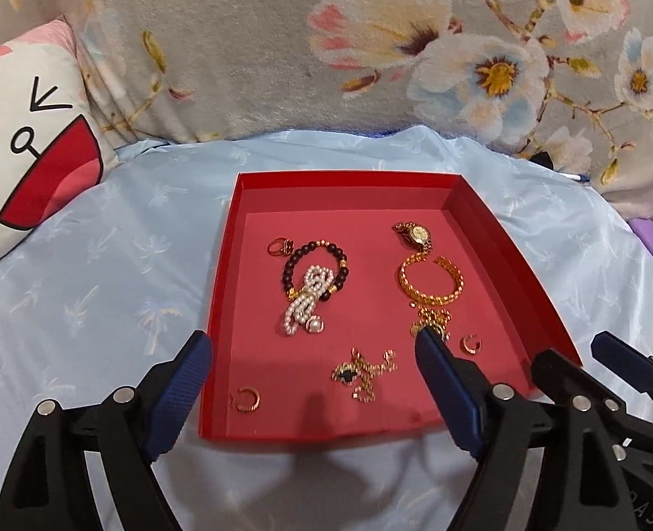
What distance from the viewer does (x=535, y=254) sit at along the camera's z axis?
29.0cm

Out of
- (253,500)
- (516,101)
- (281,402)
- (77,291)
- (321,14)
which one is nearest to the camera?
(253,500)

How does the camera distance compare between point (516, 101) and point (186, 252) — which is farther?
point (516, 101)

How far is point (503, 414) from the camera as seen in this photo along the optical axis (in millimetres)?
64

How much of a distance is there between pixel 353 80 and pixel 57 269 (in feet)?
1.41

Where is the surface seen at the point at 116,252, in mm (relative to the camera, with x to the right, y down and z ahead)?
(-212, -11, 255)

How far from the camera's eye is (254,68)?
0.33 meters

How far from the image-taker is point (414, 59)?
1.041 ft

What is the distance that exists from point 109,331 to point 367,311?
21.2 centimetres

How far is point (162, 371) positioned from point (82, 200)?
0.36 metres

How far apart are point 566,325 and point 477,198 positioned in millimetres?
160

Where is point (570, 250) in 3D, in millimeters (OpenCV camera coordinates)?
(304, -13, 290)

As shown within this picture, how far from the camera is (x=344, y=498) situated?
0.14 m

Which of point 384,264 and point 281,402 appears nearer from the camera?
point 281,402

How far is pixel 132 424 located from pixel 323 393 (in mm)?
142

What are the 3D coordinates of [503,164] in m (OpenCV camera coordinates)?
(0.259, -0.141, 0.372)

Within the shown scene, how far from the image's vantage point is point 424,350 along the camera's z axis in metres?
0.10

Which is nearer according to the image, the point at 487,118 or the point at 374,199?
the point at 374,199

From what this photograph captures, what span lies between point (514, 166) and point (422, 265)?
26.3 cm

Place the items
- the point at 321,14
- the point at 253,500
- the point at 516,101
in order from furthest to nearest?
the point at 516,101
the point at 321,14
the point at 253,500

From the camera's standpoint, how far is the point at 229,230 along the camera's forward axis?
0.756ft

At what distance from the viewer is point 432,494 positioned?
0.14m

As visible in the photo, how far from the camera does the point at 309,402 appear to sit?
0.18 m
